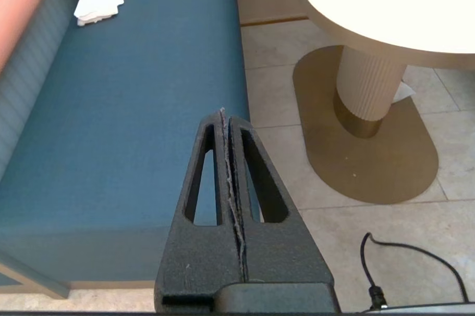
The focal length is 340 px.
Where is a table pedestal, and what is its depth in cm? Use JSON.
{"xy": [368, 142], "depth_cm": 112.8}
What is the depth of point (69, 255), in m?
0.710
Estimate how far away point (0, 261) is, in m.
0.707
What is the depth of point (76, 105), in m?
0.802
